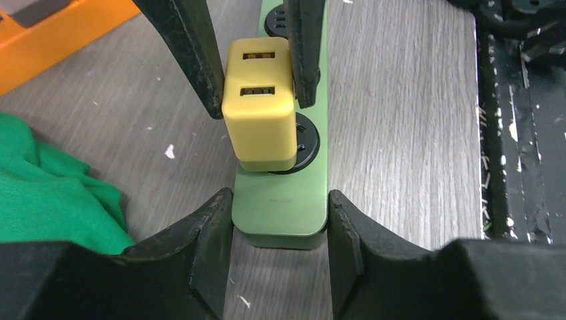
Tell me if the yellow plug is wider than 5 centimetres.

no

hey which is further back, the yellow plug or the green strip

the green strip

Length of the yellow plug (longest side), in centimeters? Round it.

around 5 centimetres

